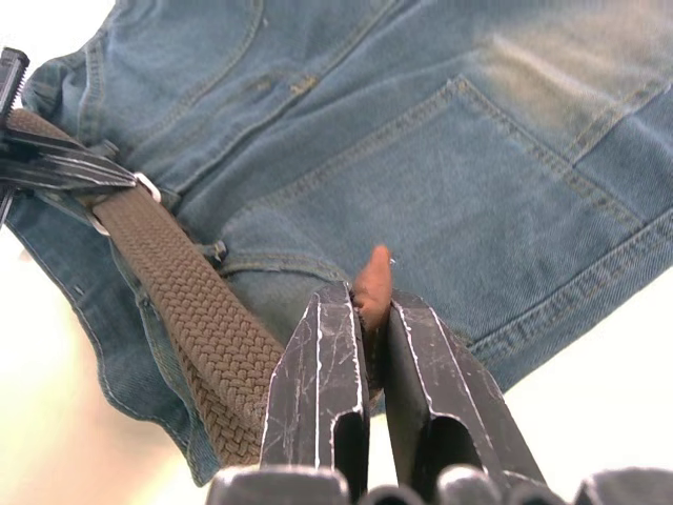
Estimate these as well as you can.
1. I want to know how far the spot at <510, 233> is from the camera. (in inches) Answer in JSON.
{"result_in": 8.8}
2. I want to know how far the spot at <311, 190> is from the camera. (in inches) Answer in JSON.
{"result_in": 9.9}
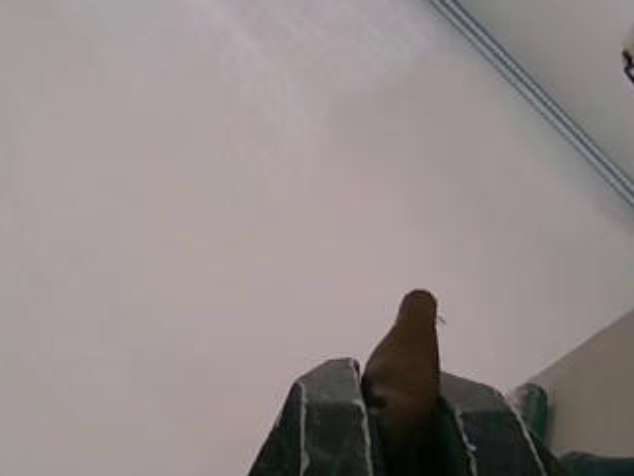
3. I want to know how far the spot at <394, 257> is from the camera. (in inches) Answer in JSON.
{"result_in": 37.3}
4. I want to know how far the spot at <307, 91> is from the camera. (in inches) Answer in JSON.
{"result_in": 36.3}
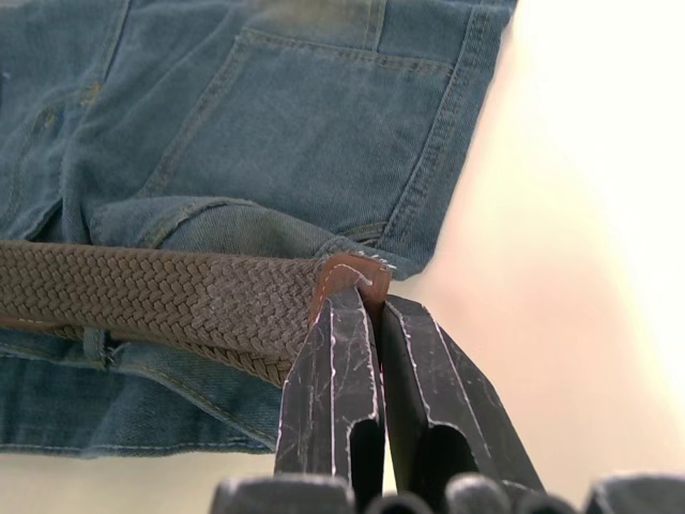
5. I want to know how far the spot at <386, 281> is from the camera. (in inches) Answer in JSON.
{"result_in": 3.7}
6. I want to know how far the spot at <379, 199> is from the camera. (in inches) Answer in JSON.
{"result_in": 8.3}
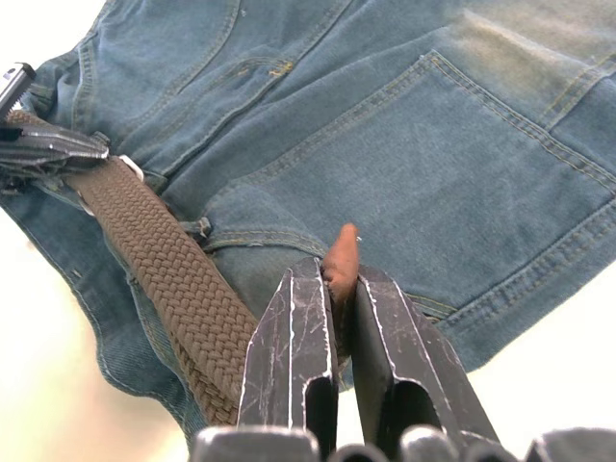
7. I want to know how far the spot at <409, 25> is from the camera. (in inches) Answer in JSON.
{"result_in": 10.9}
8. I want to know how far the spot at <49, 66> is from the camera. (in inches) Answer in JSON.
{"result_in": 13.7}
